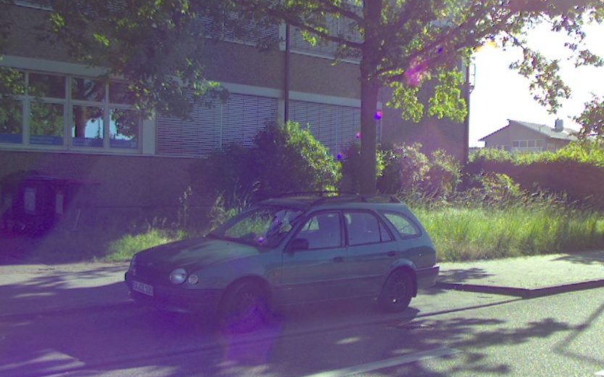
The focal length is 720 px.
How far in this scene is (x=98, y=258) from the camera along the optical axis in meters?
12.2

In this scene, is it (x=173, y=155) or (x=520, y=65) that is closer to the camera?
(x=520, y=65)

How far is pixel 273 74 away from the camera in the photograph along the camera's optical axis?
2498cm

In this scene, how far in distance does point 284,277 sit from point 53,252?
593cm

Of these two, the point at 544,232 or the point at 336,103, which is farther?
the point at 336,103

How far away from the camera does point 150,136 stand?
2204 centimetres

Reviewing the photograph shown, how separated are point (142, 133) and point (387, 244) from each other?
14.2 metres

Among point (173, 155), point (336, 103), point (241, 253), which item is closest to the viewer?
point (241, 253)

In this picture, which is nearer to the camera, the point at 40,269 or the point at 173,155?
the point at 40,269

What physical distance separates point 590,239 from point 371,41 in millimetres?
7459

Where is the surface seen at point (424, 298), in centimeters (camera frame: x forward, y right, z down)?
(1012, 170, 148)

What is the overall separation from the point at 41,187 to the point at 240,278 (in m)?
10.0

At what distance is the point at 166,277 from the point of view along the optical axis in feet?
25.0

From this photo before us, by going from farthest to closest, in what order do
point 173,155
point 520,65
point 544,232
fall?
point 173,155, point 520,65, point 544,232

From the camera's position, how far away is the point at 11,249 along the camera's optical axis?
41.8 feet

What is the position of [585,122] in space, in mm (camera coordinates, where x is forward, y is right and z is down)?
(25274, 9872, -2226)

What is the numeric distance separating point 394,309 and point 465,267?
411 centimetres

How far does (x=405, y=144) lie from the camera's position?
29.6m

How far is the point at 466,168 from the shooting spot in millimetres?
32312

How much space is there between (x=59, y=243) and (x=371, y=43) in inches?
319

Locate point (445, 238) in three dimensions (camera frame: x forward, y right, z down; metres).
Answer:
(15.54, 3.09, 1.03)

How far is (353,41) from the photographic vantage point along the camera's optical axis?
55.6ft

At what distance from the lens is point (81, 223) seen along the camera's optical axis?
14111 mm
